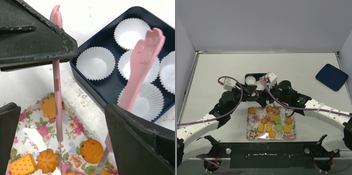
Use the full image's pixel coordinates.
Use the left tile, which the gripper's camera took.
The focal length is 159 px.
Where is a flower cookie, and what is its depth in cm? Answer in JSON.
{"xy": [47, 161], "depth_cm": 28.8}
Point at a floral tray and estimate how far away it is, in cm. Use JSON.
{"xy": [32, 131], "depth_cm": 32.3}
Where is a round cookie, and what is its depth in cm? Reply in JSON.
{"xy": [92, 151], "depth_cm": 27.8}
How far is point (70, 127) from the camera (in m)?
0.31
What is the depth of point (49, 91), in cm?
34.8
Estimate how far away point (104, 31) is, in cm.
31.9
